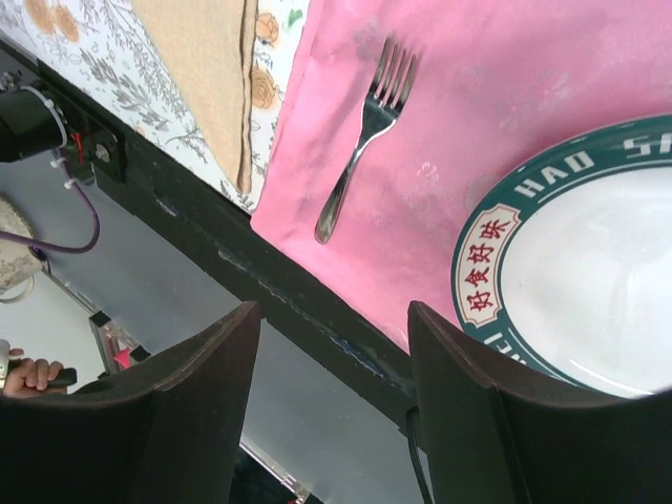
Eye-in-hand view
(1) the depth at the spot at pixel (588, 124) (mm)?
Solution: 179
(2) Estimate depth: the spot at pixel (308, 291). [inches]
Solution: 15.0
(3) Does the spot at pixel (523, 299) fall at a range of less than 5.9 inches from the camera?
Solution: no
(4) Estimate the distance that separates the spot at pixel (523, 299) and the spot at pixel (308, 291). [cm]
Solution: 19.3
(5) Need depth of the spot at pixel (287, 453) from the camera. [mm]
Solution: 654
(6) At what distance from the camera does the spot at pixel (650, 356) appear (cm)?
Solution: 22.4
